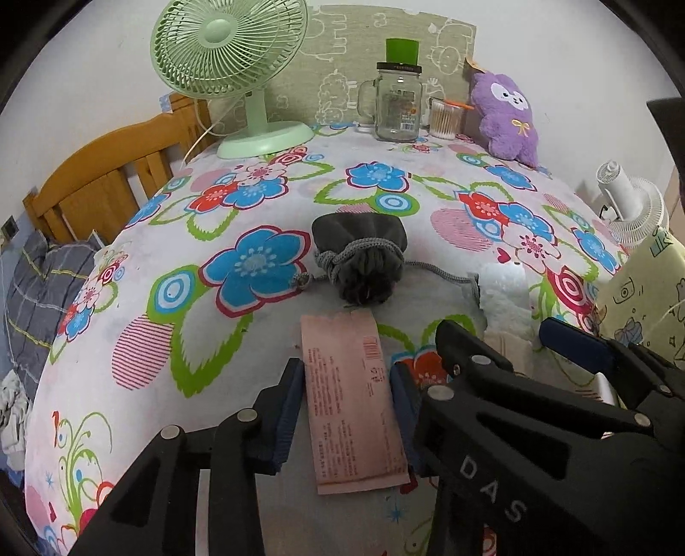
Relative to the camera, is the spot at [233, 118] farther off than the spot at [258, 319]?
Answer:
Yes.
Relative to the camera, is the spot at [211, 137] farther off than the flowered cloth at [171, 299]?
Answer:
Yes.
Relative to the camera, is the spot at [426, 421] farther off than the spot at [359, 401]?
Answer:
No.
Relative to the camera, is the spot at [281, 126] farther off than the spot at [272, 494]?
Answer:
Yes.
